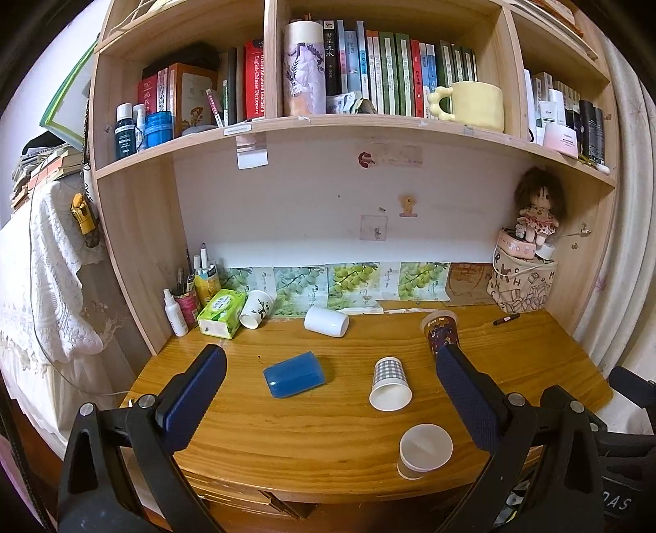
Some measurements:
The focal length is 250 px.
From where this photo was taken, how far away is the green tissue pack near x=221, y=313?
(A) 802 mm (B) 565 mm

B

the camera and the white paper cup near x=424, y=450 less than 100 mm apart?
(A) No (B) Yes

A

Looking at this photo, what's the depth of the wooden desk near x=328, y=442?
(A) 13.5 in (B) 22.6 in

A

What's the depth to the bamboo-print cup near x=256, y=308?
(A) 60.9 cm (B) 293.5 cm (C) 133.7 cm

A

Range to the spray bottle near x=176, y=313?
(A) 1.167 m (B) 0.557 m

B

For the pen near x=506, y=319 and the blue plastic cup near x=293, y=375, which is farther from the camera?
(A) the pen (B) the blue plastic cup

A

